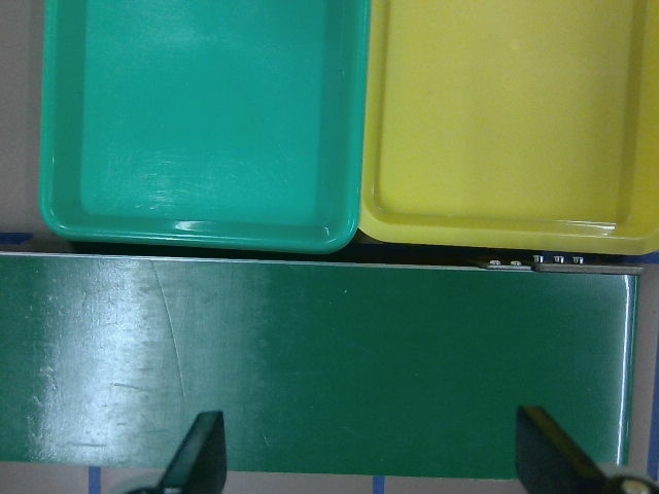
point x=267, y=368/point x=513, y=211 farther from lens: point x=513, y=211
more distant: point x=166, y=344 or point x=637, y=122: point x=637, y=122
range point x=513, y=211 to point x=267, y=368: 237 mm
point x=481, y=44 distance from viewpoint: 391 mm
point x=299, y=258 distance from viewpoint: 382 mm
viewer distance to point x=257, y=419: 343 mm
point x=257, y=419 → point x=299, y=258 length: 124 mm
